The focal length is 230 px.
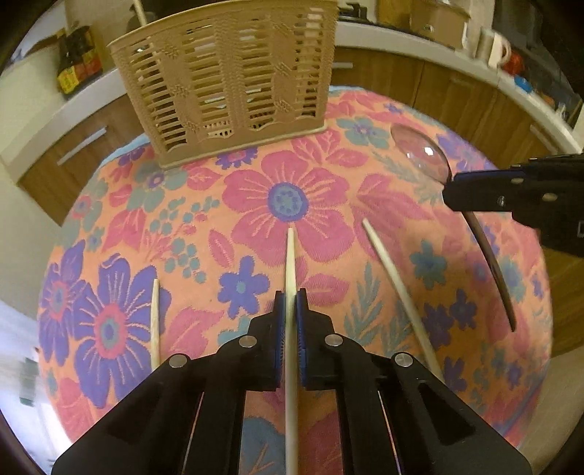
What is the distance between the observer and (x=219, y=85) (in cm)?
14.2

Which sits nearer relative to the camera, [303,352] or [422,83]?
[303,352]

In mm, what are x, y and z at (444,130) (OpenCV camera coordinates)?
(221, -163, 240)

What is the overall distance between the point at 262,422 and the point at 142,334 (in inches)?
3.77

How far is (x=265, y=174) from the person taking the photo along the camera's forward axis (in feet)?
0.603

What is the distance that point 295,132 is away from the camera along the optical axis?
0.209 metres

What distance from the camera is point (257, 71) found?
0.141 m

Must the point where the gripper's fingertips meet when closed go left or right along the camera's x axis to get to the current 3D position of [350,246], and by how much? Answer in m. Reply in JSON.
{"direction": "right", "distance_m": 0.041}

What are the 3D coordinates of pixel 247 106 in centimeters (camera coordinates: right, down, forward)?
(-3.9, -11.9, 16.8)

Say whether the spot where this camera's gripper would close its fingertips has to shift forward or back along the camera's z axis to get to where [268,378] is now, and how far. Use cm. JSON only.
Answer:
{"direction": "back", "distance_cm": 7.1}

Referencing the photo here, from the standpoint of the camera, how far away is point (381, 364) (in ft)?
0.209

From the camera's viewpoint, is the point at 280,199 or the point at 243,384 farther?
the point at 280,199

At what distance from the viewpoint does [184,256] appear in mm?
146

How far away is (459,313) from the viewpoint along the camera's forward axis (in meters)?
0.123

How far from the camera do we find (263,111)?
0.179 metres

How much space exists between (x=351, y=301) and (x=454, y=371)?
0.308 ft

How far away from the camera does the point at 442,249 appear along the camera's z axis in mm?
148

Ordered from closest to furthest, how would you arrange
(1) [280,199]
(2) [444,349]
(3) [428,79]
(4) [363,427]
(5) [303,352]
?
1. (4) [363,427]
2. (5) [303,352]
3. (2) [444,349]
4. (1) [280,199]
5. (3) [428,79]

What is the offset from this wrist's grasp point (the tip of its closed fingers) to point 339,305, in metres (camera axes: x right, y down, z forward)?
(0.029, 0.003, 0.000)

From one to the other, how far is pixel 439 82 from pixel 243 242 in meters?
0.677

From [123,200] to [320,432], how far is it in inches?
9.87

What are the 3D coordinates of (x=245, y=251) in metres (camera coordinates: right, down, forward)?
(-0.031, 0.006, 0.148)

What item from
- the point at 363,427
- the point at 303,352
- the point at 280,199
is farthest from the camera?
the point at 280,199

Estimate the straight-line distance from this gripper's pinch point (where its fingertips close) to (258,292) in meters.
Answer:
0.021

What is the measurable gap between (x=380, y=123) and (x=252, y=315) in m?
0.253

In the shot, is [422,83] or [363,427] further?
[422,83]
